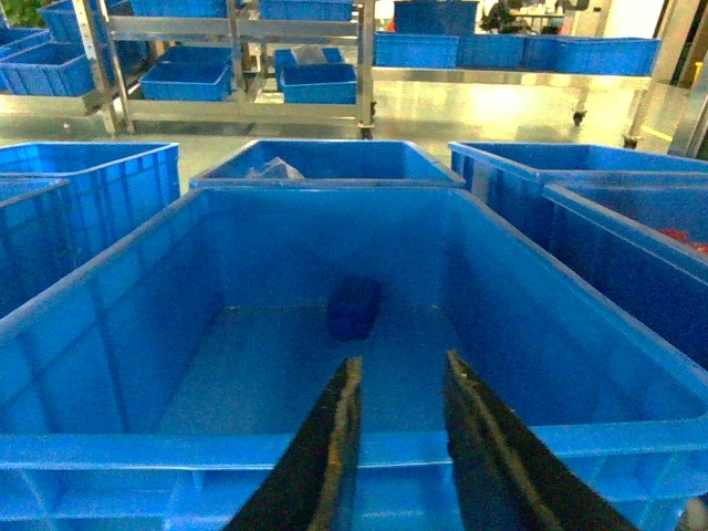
Estimate the distance from the camera to the spot at x=177, y=370.

About 41.7 cm.

How far away from the viewer does the spot at x=337, y=330 sit?

About 49.5 cm from the camera.

Estimate the distance from the camera to the spot at x=216, y=198.

Estimated at 51.8 cm.

